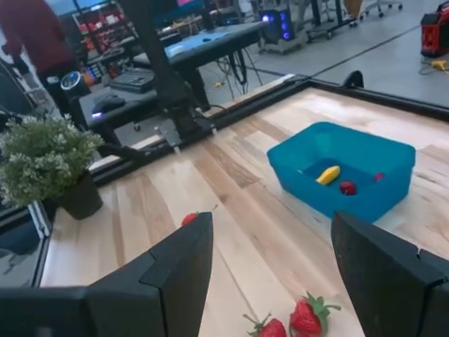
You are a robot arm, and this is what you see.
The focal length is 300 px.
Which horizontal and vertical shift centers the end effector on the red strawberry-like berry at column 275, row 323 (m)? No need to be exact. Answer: right 0.02 and down 0.18
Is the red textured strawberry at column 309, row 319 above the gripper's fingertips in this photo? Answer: No.
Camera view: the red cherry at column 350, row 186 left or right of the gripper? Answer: right
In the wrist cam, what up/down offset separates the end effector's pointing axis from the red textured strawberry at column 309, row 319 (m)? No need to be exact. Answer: down 0.18
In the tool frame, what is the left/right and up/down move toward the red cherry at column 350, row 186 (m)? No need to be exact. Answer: right 0.14 and down 0.12
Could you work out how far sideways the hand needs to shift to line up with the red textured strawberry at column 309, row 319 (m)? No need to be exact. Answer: right 0.05
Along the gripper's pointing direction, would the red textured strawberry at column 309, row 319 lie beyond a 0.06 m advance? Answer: Yes.
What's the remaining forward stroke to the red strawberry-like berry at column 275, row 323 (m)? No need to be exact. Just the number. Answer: 0.12
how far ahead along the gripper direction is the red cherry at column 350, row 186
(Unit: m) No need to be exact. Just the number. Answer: 0.31
